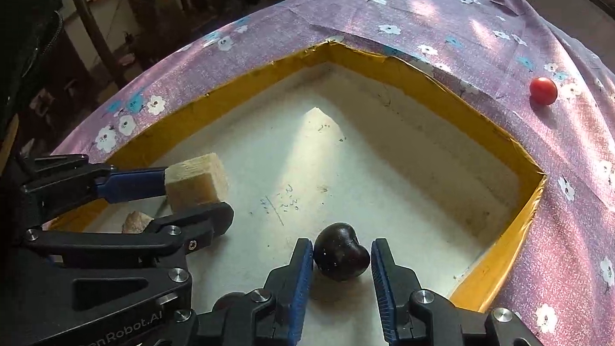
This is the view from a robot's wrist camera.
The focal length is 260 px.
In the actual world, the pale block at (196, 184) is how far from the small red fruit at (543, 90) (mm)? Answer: 298 mm
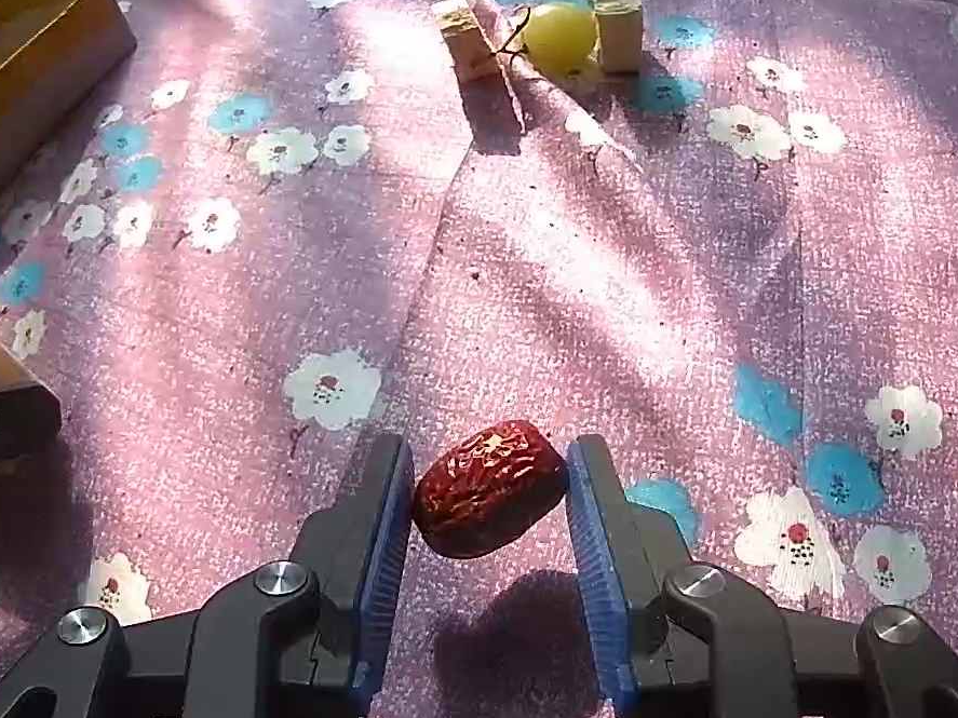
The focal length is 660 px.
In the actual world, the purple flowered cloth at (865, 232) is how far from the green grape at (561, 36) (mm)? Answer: 113 mm
